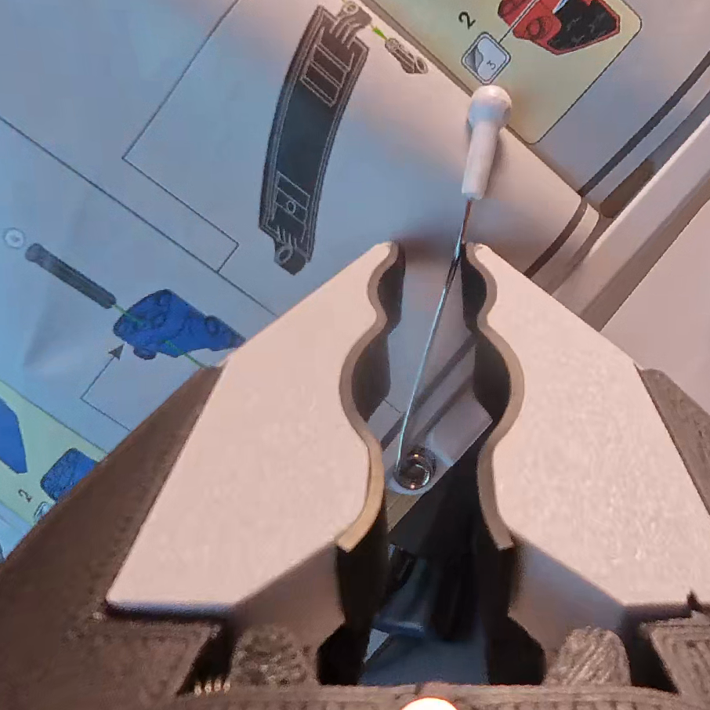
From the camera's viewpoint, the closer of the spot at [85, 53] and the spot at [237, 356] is the spot at [237, 356].
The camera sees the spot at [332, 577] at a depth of 2.8 inches.
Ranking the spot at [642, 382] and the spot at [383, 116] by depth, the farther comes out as the spot at [383, 116].
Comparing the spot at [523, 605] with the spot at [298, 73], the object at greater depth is the spot at [298, 73].
